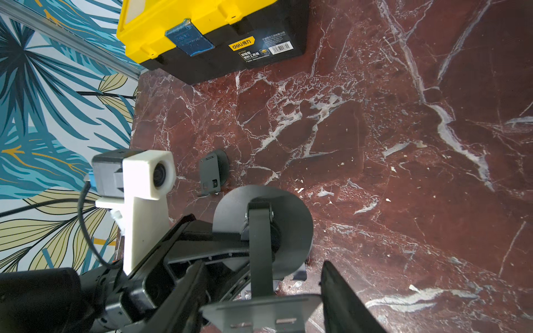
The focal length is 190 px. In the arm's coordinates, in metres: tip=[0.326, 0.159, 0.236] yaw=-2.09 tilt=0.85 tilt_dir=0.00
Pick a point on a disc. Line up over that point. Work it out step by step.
Disc: at (291, 219)
Spot straight below the gripper: (302, 250)
Offset right in the picture: about -0.003 m
Offset up in the picture: about 0.022 m
Picture right, in the arm's axes = (cos(yaw), sin(yaw)) = (cos(-2.09), sin(-2.09)) = (-0.496, -0.868)
Picture up, in the arm's axes = (-sin(yaw), cos(yaw)) = (0.868, -0.496)
Move = offset right * picture right + offset up * picture up = -0.003 * (-0.496, -0.868) + 0.022 * (0.868, -0.496) = (0.021, -0.008) m
New position = tip + move = (0.326, 0.159) + (0.021, -0.008) = (0.347, 0.151) m
Length of the move = sqrt(0.021^2 + (-0.008)^2) = 0.022 m
Lined up to begin with (within 0.02 m)? 0.022 >= 0.02, so no
